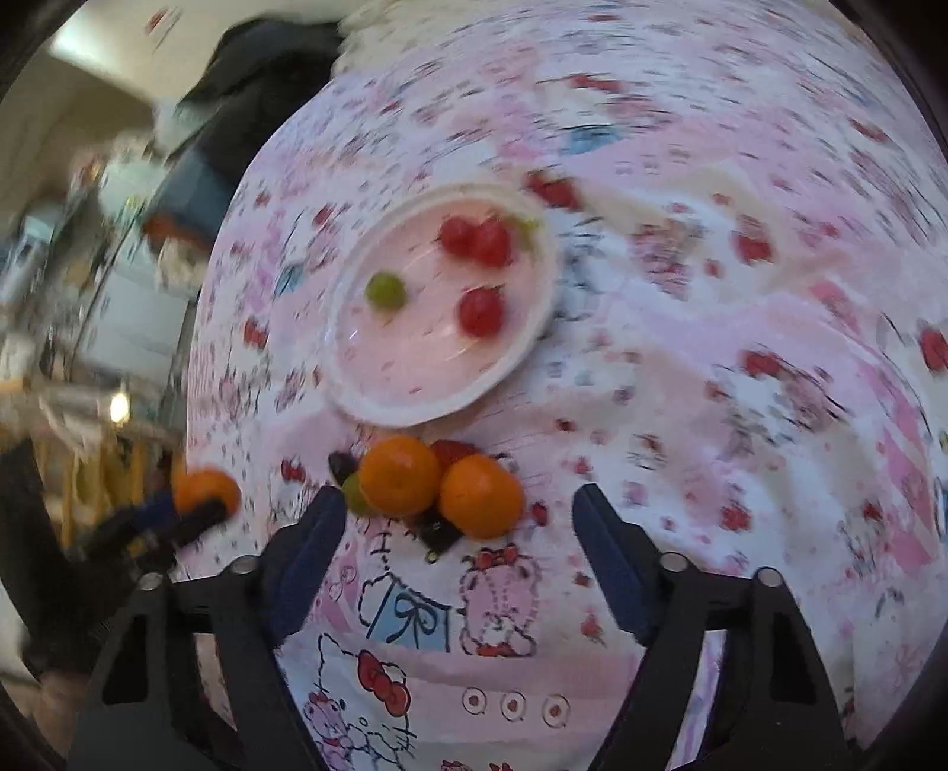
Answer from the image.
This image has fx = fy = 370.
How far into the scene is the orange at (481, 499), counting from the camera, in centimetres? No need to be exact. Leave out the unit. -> 17
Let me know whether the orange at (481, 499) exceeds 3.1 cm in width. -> Yep
